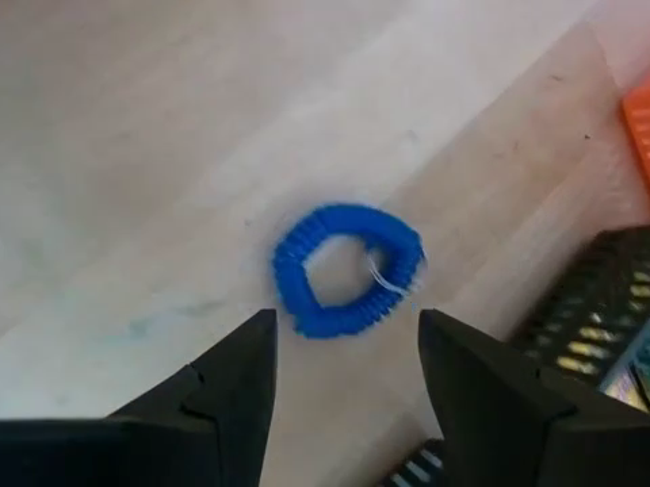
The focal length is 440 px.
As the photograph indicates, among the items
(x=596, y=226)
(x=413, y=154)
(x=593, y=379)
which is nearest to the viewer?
(x=593, y=379)

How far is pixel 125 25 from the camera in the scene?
11.7 centimetres

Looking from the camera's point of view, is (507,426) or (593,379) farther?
(593,379)

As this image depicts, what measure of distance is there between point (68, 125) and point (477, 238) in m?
0.144

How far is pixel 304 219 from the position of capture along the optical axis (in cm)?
14.2

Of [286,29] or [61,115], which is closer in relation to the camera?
[61,115]

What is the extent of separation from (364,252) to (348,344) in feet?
0.108

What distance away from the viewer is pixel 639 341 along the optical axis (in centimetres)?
13.5

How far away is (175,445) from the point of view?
4.5 cm

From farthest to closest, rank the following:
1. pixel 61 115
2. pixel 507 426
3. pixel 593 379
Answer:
pixel 593 379
pixel 61 115
pixel 507 426

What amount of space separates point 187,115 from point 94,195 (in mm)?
35

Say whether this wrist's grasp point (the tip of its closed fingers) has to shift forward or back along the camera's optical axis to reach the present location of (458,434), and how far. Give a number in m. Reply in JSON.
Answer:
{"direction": "back", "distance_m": 0.023}

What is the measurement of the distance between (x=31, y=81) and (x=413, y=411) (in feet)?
0.539

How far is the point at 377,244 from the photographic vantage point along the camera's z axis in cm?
15.4

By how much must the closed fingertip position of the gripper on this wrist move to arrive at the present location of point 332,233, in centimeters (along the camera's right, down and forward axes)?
(-0.3, -2.3, 3.3)

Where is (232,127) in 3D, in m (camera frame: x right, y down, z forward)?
(-0.028, -0.035, 0.131)

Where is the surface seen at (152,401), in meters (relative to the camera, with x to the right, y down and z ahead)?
(-0.025, 0.023, 0.062)

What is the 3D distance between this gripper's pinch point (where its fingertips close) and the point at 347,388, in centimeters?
5.6

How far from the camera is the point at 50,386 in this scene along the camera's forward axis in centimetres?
11.8

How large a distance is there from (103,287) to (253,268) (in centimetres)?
4.4

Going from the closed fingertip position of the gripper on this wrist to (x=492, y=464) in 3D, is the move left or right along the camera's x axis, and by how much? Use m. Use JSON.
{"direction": "right", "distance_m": 0.023}

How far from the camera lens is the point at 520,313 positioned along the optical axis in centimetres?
18.5

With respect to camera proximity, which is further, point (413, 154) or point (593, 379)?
point (413, 154)

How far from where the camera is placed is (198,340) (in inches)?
5.25

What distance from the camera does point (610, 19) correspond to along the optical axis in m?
0.189

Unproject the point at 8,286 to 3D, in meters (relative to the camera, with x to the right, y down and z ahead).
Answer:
(-0.084, 0.011, 0.112)
